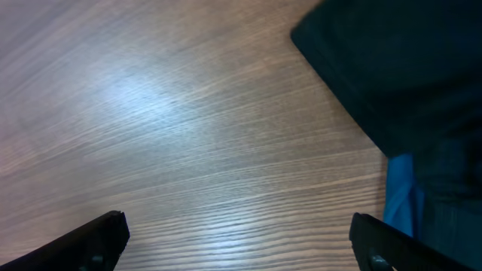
remaining TCP advance to the blue garment near <404, 194>: 10 centimeters
the blue garment near <404, 194> left/right from fingers: right: 14 centimeters
